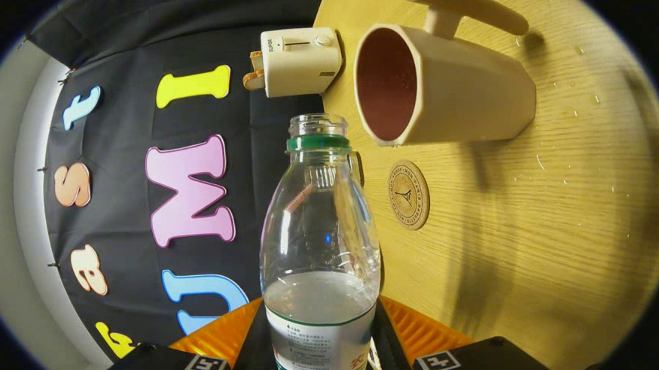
What distance separates the cream toaster seen at 300,61 from the camera? [cm] -> 39.4 centimetres
depth check: the bottle seen at 321,257 vs the point at 475,138, which is farther -> the point at 475,138
Which has the larger depth value, the round coaster seen at 409,195 or the cream cup seen at 446,88? -> the round coaster
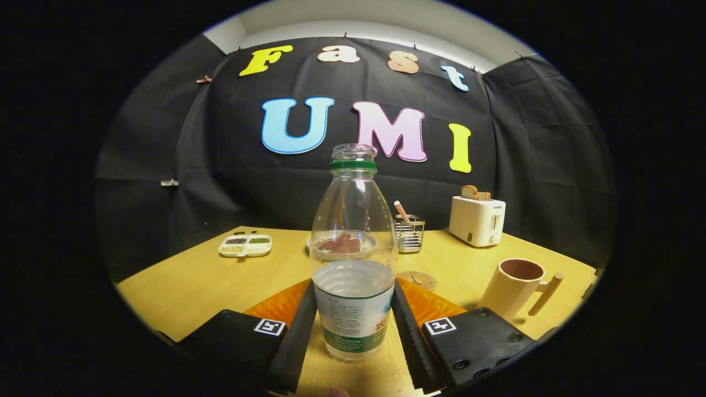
What distance separates the white toaster seen at 477,220 from the camera? [cm] -> 47.1 centimetres
depth check: the point at 447,288 vs the small divided tray seen at 245,245, which is farther -> the small divided tray seen at 245,245
Which has the larger depth value, the point at 289,154 or the point at 385,291? -> the point at 289,154
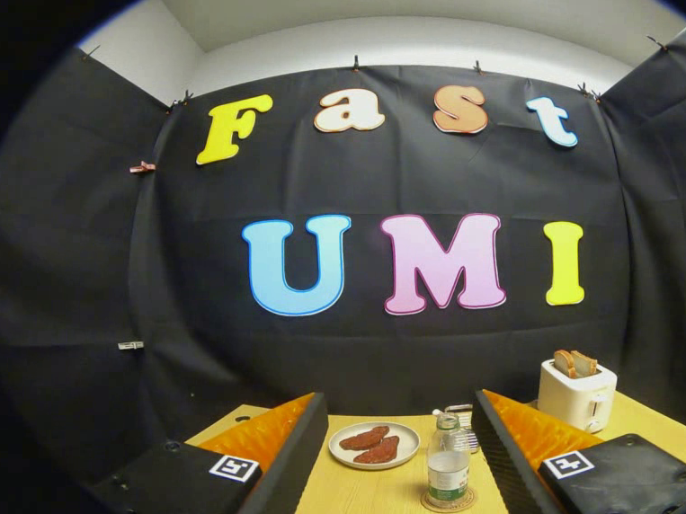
What distance separates the white plate seen at 374,444 from the camera? [cm] -> 50.6 centimetres
depth check: the point at 307,173 vs the white toaster seen at 577,394, which is farther -> the point at 307,173
Which has the larger depth value, the point at 574,326 or the point at 169,374? -> the point at 169,374
